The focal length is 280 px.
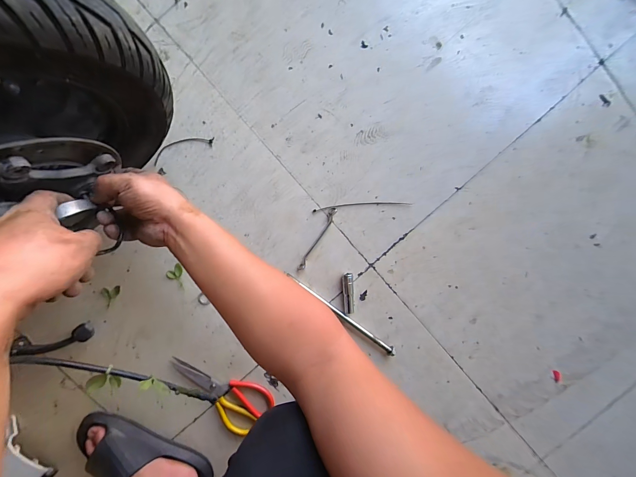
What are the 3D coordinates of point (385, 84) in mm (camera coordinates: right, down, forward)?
(126, -290, 532)

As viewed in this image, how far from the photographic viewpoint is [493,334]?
0.597m

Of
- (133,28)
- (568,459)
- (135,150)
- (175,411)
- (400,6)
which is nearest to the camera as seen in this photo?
(133,28)

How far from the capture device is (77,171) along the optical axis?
1.012ft

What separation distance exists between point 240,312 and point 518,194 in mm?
554

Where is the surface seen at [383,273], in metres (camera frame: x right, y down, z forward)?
(0.133, 0.070, 0.570)

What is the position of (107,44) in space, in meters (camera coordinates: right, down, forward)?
(-0.185, -0.171, 0.249)

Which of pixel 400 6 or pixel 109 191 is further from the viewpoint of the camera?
pixel 400 6

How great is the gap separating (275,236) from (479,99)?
0.472m

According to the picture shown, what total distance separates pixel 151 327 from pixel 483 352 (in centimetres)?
68.4

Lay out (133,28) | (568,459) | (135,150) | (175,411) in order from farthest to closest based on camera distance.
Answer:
(568,459), (175,411), (135,150), (133,28)

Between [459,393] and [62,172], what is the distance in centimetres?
76.3

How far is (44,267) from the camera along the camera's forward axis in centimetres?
21.7

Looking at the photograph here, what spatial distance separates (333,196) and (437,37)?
348 mm

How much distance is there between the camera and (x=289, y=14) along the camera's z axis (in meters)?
0.507

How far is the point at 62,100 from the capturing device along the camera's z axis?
0.292m

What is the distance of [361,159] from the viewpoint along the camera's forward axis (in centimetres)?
54.5

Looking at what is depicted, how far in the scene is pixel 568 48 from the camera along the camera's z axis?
1.718 feet

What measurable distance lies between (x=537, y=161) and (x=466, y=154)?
122 mm

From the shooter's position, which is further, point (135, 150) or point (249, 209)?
point (249, 209)

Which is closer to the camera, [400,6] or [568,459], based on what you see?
[400,6]

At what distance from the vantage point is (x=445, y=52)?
527mm

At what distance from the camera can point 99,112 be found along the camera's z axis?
344 millimetres
